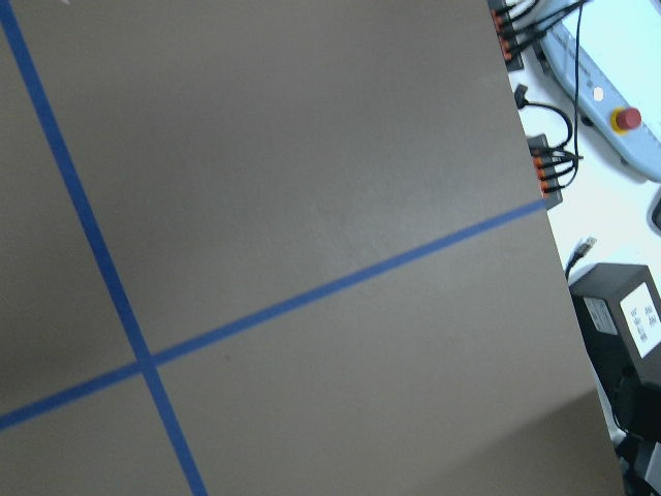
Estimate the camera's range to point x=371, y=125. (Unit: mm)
414 millimeters
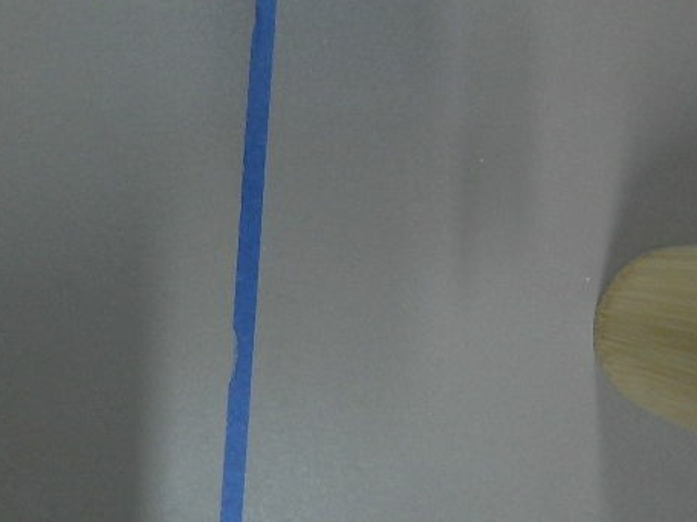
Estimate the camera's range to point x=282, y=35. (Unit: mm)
319 millimeters
